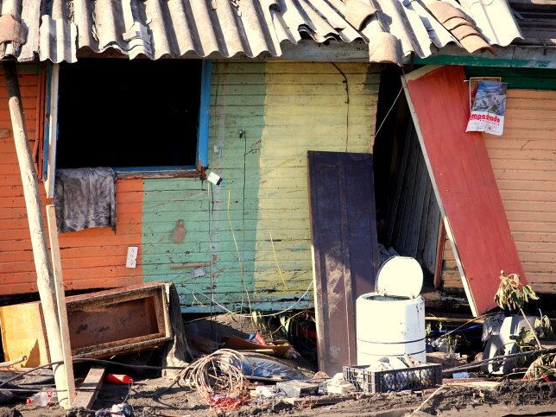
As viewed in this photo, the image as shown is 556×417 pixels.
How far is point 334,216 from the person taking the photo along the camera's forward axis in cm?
1700

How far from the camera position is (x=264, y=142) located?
17.1m

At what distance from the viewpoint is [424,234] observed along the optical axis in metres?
19.0

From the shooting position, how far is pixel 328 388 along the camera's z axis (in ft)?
46.7

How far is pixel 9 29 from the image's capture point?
14008 millimetres

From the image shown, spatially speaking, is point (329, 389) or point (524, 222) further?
point (524, 222)

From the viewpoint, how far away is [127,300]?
15745 millimetres

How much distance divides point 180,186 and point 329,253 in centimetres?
171

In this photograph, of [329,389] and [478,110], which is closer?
[329,389]

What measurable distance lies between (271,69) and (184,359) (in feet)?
11.1

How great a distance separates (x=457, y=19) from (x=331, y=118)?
7.47 ft

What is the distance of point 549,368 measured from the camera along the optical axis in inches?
595

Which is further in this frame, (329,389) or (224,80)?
(224,80)

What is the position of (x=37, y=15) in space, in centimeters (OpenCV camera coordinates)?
(-217, -174, 1461)

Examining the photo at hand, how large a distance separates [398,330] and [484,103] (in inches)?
138

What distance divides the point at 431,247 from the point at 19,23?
6.26 meters

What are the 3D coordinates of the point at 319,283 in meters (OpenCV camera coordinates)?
(0.42, 0.77, 16.55)

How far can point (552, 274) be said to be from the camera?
59.0ft

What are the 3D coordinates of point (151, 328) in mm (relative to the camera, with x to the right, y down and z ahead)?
(-1253, 1189, 16043)

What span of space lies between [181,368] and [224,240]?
9.11ft

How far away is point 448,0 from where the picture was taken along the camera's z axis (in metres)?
16.8
